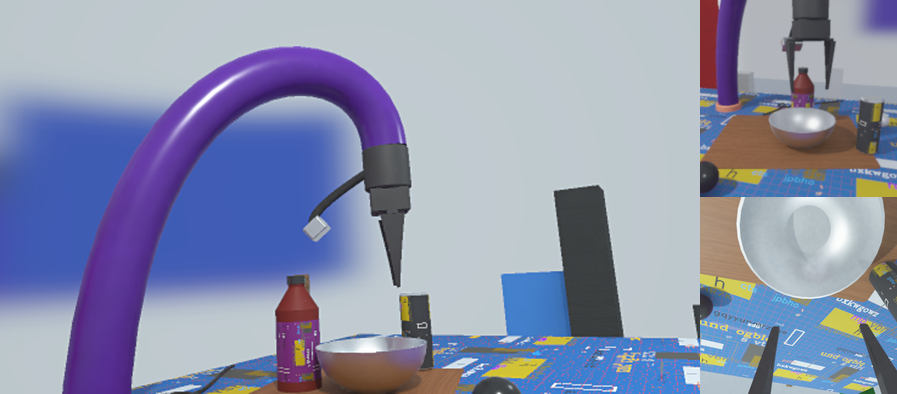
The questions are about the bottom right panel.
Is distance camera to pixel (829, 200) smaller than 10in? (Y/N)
Y
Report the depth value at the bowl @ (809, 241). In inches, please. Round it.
9
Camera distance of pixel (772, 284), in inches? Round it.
8
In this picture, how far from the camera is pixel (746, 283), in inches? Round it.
11
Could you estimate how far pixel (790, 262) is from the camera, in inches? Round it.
9
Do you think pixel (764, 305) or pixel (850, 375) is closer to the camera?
pixel (764, 305)
